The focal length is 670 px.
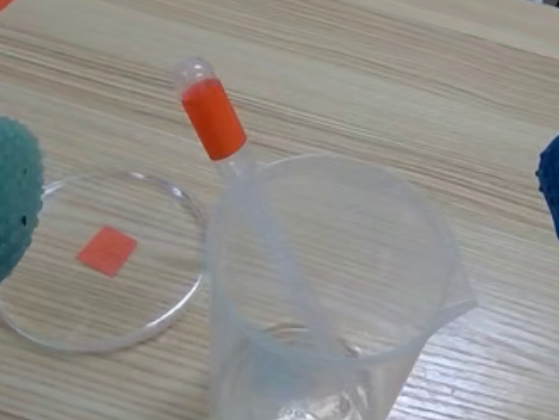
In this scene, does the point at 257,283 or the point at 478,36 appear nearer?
the point at 257,283

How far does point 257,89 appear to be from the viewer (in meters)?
0.387

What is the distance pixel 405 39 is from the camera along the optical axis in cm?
43.6

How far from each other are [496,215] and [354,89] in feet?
0.380

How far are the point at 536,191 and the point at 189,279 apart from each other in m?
0.195

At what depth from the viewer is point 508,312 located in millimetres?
307

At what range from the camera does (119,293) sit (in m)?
0.291

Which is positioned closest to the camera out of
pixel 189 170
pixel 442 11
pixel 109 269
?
pixel 109 269

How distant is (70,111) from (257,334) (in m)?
0.224

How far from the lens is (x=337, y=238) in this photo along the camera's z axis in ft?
0.850

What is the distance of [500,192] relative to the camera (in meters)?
0.355

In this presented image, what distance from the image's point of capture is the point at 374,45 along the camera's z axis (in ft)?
1.408

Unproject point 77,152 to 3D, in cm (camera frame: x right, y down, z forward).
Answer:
(-9.9, -2.9, 33.9)

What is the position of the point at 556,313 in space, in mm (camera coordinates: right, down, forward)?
(131, 49, 309)

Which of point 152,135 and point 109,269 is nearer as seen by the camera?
point 109,269

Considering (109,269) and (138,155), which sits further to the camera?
(138,155)

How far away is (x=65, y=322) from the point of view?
28.0 cm

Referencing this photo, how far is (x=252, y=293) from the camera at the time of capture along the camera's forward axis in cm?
29.2

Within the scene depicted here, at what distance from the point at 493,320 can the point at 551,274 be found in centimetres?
4.5

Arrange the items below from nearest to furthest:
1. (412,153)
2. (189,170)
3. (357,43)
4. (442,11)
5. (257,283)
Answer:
(257,283), (189,170), (412,153), (357,43), (442,11)

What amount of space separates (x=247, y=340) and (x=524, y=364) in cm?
16.1

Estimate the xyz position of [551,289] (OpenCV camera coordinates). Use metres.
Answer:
(0.132, 0.039, 0.318)

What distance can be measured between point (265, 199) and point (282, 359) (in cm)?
6.3
